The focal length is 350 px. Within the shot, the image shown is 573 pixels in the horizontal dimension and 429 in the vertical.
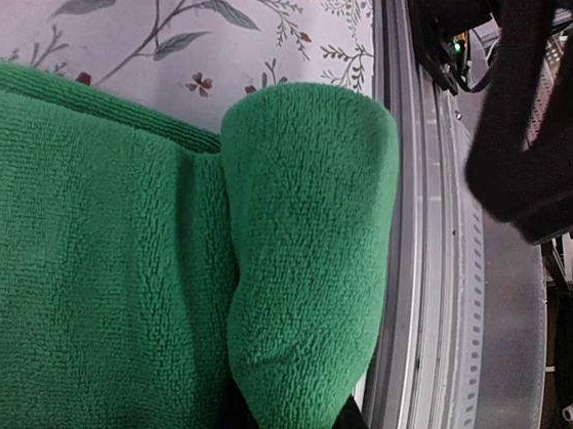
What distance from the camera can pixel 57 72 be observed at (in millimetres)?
89

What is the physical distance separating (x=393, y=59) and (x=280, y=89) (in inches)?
8.31

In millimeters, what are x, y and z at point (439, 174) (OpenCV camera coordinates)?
(116, -31, 247)

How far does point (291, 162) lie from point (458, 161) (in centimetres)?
25.1

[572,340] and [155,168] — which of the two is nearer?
[155,168]

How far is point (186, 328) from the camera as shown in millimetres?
84

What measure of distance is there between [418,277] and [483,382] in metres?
0.149

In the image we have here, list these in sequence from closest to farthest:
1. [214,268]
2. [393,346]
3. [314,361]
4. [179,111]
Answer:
[314,361] → [214,268] → [179,111] → [393,346]

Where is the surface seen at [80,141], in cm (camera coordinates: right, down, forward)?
(-5.5, -1.9, 8.1)

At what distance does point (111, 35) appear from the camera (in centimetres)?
10.2

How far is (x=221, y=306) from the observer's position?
0.291 ft

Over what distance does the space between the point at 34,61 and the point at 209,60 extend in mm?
68

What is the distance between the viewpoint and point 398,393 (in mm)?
170

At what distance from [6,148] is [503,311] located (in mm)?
398

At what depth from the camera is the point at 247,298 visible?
2.94 inches

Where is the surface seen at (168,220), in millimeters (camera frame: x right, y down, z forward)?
(-32, 2, 90)

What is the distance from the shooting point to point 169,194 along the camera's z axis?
0.092m

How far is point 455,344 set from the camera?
0.215m

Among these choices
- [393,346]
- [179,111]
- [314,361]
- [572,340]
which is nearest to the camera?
[314,361]

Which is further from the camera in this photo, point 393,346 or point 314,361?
point 393,346

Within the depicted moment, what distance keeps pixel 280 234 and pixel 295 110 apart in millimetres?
29

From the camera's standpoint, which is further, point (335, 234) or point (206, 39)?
point (206, 39)

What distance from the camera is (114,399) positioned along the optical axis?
7.2 cm
